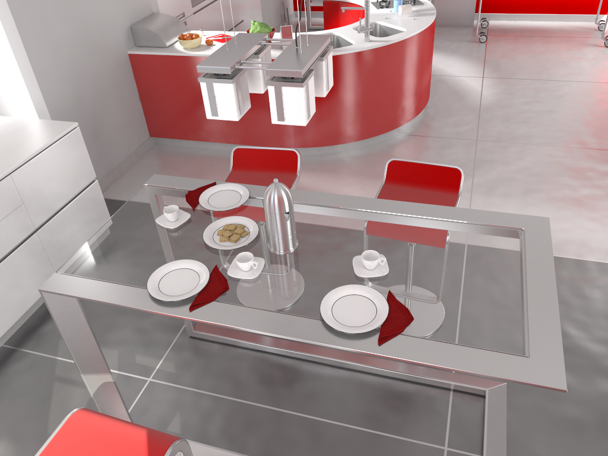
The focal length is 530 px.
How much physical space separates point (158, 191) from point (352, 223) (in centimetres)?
89

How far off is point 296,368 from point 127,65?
307 centimetres

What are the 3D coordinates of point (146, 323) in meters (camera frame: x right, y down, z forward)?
(-0.91, 0.56, 3.06)

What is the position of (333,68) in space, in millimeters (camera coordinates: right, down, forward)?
(233, -1241, 4099)

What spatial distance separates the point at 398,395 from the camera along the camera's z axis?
8.41 ft

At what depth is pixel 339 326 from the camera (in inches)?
62.7

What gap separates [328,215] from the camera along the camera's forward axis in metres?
2.09

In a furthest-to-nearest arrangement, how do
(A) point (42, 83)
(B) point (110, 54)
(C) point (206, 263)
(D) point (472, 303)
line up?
(B) point (110, 54) → (A) point (42, 83) → (C) point (206, 263) → (D) point (472, 303)

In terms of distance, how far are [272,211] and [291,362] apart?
123 cm

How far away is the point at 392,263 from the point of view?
5.99 ft

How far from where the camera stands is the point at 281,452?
7.75 feet

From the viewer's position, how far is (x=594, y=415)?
2.41 metres

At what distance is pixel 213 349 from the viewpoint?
9.43 feet

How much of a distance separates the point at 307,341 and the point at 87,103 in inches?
128

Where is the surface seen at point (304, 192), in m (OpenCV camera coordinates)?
(0.00, -0.15, 2.23)

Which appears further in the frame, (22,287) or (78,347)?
(22,287)

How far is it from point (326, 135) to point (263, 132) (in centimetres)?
54

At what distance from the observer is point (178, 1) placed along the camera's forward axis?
5.05 m

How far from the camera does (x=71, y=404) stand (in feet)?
8.69

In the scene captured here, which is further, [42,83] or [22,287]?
[42,83]

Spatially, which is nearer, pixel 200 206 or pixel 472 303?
pixel 472 303

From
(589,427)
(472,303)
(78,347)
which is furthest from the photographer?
(589,427)

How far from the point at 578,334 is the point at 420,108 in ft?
8.83
